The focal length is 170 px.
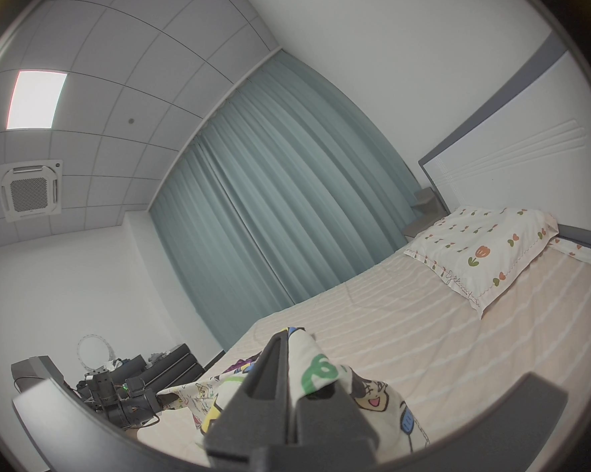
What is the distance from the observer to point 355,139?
4.659ft

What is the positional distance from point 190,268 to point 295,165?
2.07 metres

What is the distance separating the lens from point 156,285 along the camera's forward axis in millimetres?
2061

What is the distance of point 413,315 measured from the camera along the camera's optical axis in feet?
1.60

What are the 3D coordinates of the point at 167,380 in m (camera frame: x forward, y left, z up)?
(1.412, 1.614, -1.846)

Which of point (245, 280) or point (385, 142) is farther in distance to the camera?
point (245, 280)

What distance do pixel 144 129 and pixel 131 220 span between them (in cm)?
161.8

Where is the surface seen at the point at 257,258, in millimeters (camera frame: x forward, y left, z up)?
(1875, 423, -247)

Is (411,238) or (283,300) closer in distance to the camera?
(411,238)

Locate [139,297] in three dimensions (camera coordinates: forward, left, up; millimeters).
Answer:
(1996, 2453, -961)

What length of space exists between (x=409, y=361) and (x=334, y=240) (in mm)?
1291

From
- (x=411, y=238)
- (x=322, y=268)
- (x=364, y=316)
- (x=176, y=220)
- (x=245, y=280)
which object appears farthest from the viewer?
(x=176, y=220)

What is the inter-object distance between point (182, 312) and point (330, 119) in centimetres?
315.4

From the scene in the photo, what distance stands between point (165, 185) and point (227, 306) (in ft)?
7.12

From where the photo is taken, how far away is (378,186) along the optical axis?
4.685 ft

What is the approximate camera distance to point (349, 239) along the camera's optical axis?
61.00 inches

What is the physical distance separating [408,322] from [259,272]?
1614mm

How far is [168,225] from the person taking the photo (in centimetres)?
238.4

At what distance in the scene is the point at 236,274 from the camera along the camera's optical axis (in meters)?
2.00

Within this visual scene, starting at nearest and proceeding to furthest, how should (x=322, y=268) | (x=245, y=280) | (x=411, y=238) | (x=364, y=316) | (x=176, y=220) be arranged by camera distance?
1. (x=364, y=316)
2. (x=411, y=238)
3. (x=322, y=268)
4. (x=245, y=280)
5. (x=176, y=220)

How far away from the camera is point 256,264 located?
189.1cm

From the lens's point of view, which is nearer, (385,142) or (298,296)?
(385,142)

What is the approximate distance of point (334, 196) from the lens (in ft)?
5.08
